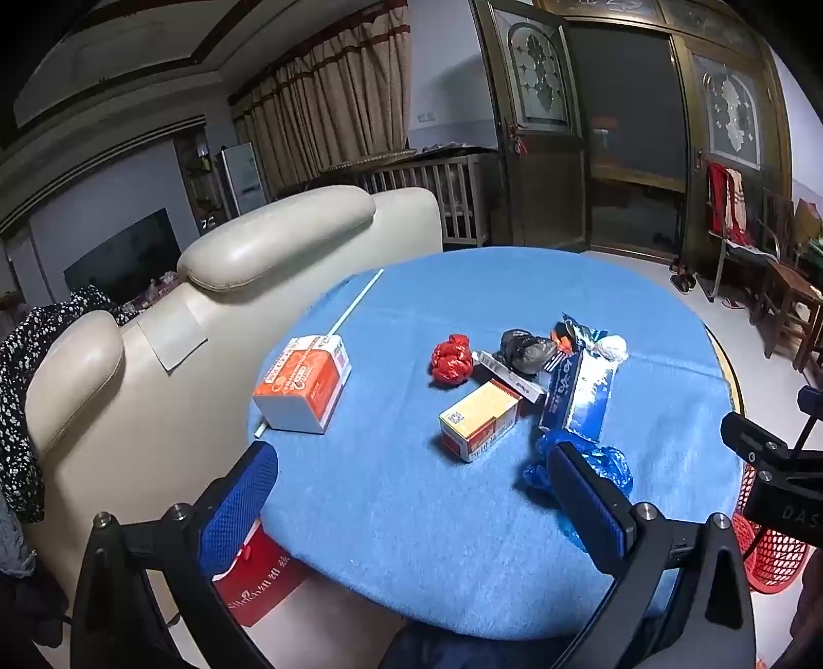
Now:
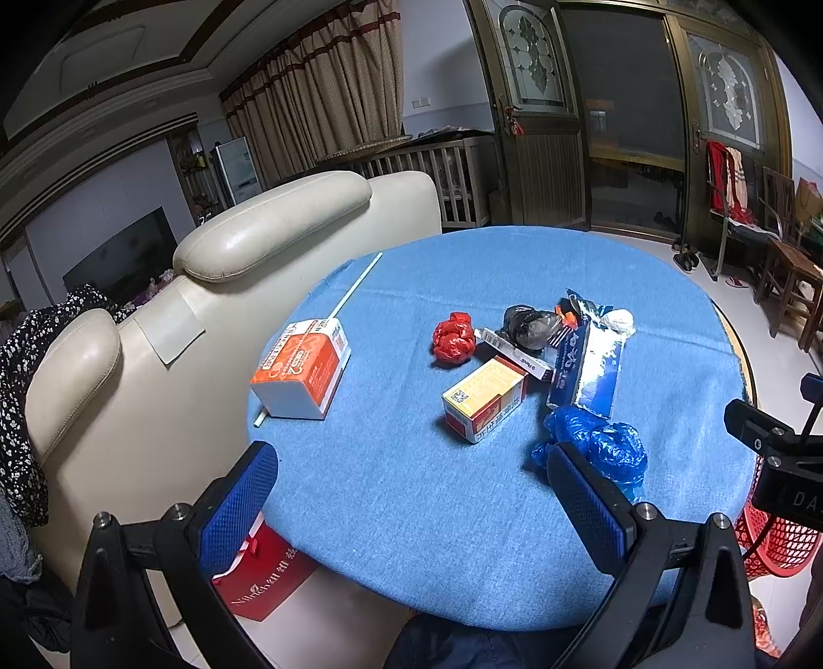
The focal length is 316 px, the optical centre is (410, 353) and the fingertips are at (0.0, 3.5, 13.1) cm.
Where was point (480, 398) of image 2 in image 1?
[475, 419]
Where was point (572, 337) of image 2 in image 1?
[566, 363]
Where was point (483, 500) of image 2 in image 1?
[476, 517]
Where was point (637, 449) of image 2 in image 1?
[623, 472]
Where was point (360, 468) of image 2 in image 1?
[358, 483]
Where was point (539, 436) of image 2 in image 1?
[531, 457]
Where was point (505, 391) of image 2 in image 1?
[500, 414]
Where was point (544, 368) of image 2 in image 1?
[538, 392]
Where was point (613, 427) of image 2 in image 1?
[601, 451]
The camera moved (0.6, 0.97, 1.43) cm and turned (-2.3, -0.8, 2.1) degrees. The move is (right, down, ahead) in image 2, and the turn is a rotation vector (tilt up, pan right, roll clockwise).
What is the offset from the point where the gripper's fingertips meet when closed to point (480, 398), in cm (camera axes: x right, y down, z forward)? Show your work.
In image 1: (475, 419)
Lens distortion: small
Corrected for the turn = (475, 419) rotated by (2.3, 0.8, -2.1) degrees = (481, 404)
Disparity in y = 404 − 398 = 6 px, too small to triangulate
Depth ≈ 31.4 cm
Right of the camera ≈ 7.1 cm
Down from the camera ≈ 4.6 cm
From the fingertips = (right, down, depth) − fingertips = (7.1, 4.6, 31.4) − (0.0, 3.5, 13.1) = (7.1, 1.1, 18.3) cm
Between the fingers? no
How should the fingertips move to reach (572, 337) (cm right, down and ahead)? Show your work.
In image 1: (566, 363)
Lens distortion: small
Corrected for the turn = (566, 363) rotated by (2.3, 0.8, -2.1) degrees = (572, 344)
Disparity in y = 344 − 337 = 7 px, too small to triangulate
Depth ≈ 31.7 cm
Right of the camera ≈ 18.0 cm
Down from the camera ≈ -1.8 cm
From the fingertips = (right, down, depth) − fingertips = (18.0, -1.8, 31.7) − (0.0, 3.5, 13.1) = (18.0, -5.3, 18.6) cm
Between the fingers? no
